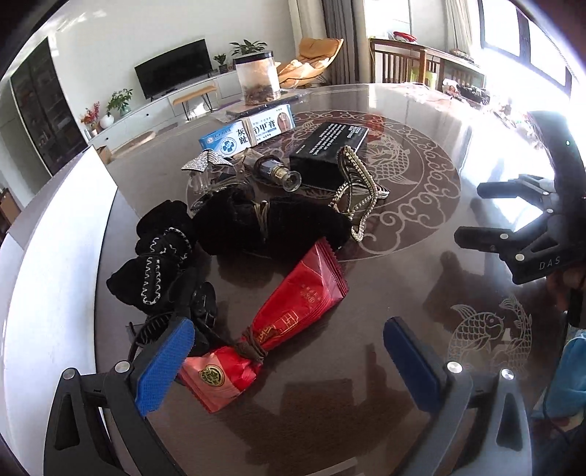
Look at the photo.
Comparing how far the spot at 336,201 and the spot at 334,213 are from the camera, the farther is the spot at 336,201.
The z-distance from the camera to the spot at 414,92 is 18 in.
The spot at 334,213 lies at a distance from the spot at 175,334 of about 4 in.
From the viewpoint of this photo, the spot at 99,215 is 9 in away.
